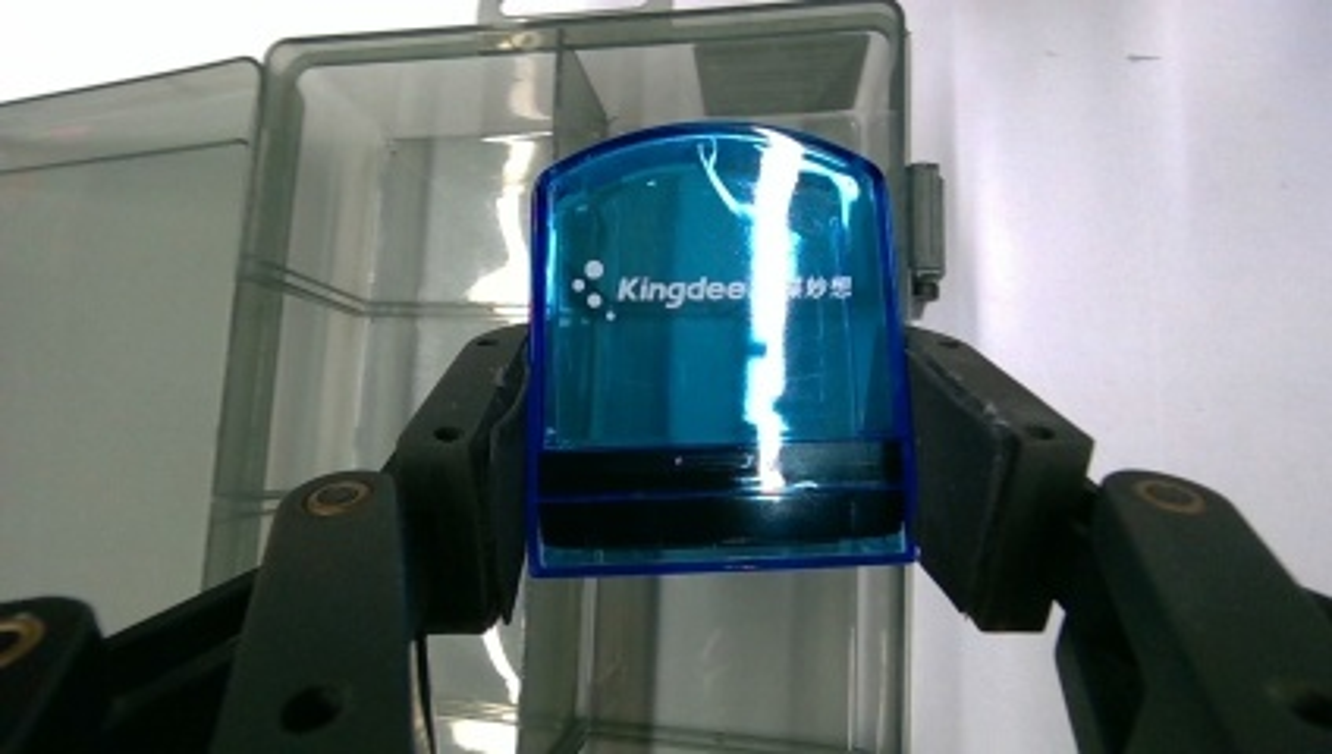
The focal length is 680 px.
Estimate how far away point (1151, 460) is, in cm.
14.3
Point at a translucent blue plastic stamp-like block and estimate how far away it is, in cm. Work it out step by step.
Position in the image: (717, 463)
Edges: (708, 123), (722, 566)
Size in pixels = sqrt((722 - 708)^2 + (566 - 123)^2) = 443 px
Physical size ≈ 5.4 cm
Distance = focal length * physical size / size in pixels = 680 * 5.4 / 443 = 8.3 cm
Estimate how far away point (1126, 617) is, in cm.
5.9
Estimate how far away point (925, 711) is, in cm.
14.4
